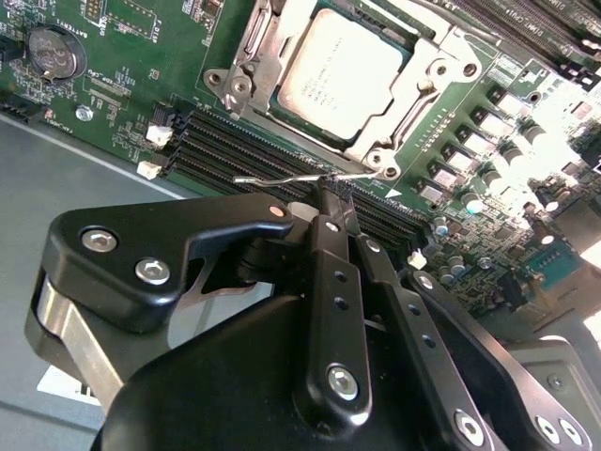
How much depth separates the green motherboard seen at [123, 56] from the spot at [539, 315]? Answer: 4.0 cm
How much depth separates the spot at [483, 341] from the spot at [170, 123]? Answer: 6.5 cm
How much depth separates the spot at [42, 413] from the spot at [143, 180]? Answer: 8.8 cm
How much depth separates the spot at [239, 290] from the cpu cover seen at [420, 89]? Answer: 4.4 cm
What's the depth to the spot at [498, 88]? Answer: 15.7 cm
